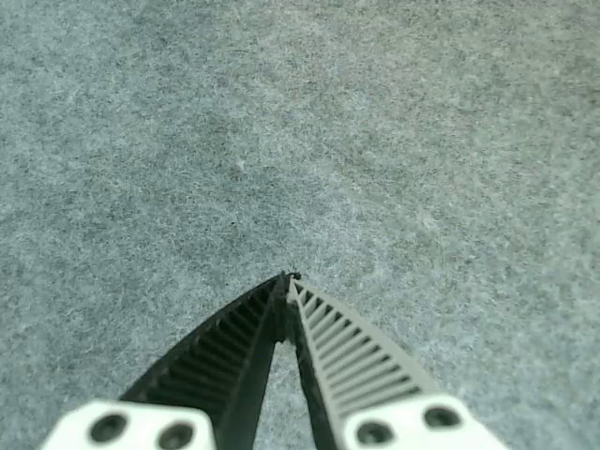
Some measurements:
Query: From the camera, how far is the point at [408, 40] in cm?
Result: 21.5 centimeters
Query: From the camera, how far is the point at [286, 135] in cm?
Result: 19.9 centimeters
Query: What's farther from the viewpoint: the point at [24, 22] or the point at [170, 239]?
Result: The point at [24, 22]
